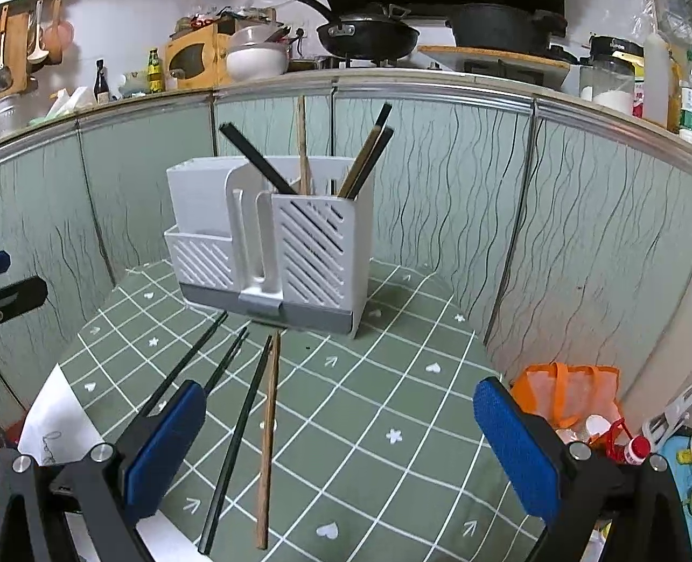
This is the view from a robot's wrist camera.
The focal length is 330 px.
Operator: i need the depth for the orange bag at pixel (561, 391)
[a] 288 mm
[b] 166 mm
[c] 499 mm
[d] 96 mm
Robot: c
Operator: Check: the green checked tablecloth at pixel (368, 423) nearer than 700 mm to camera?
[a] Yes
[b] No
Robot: a
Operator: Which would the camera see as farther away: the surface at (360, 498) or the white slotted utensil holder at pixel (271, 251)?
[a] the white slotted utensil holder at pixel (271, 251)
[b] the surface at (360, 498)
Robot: a
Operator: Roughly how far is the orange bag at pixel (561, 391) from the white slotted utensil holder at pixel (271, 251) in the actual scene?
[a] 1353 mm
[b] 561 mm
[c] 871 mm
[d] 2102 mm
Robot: b
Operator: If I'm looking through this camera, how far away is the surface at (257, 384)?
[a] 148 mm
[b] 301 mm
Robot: b
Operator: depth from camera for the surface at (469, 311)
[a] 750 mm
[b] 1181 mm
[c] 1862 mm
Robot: a
